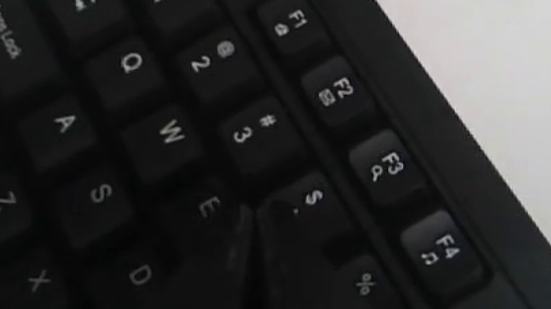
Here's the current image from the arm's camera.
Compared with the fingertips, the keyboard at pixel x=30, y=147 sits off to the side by 4.7 centimetres left.
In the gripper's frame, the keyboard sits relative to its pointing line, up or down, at 1.3 centimetres up.
